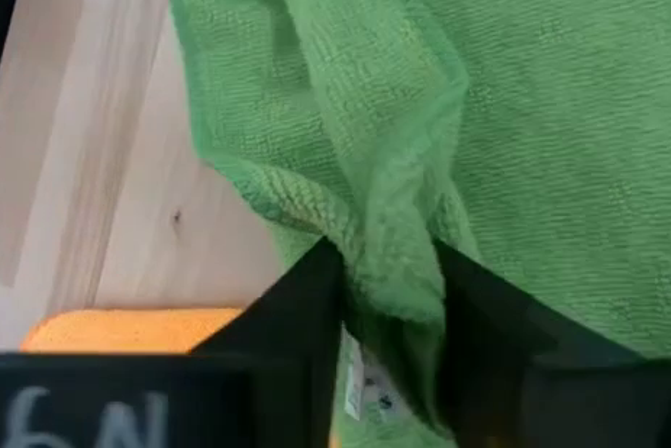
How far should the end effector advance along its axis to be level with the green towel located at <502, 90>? Roughly 1.3 inches
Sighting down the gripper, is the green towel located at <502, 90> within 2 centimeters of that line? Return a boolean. False
